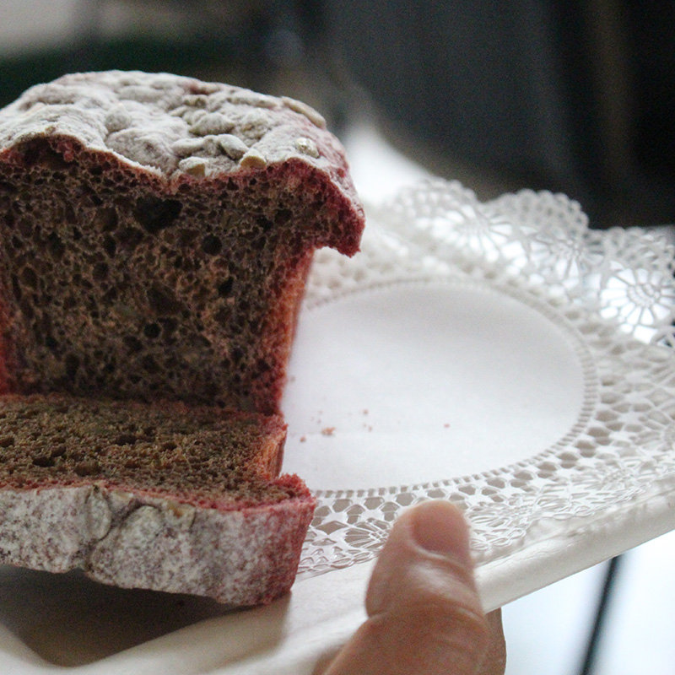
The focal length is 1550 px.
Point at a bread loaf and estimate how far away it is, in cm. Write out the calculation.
Location: (123, 339)
Endpoints: (54, 569), (200, 84)
Span in the image = √((200 - 54)² + (569 - 84)²) = 506 px
Physical span ≈ 10.5 cm
Distance from the camera = focal length · physical span / span in the image = 1550 · 10.5 / 506 = 32.2 cm
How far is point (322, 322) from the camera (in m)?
0.376
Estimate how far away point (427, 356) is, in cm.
35.9
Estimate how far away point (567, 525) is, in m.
0.284
